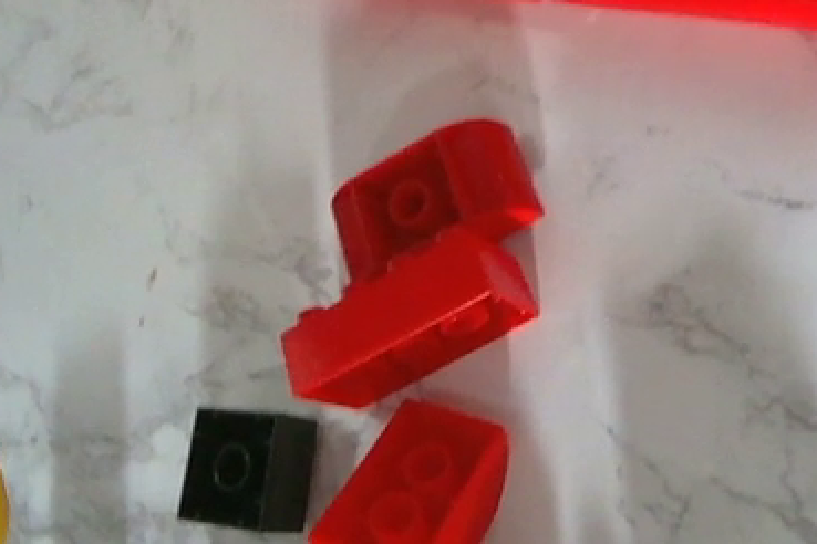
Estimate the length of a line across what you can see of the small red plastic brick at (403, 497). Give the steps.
True size ~ 3.6 cm
Edge pixels: (355, 471), (481, 540)
Size in pixels = sqrt((481 - 355)**2 + (540 - 471)**2) = 144 px
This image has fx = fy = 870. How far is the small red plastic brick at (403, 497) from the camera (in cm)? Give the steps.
Distance from the camera = focal length * true size / size in pixels = 870 * 3.6 / 144 = 21.8 cm
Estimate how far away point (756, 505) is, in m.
0.197
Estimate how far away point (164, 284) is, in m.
0.316
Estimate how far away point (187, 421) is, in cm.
28.9
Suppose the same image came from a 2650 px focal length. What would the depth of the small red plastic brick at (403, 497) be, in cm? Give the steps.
Distance from the camera = focal length * true size / size in pixels = 2650 * 3.6 / 144 = 66.2 cm
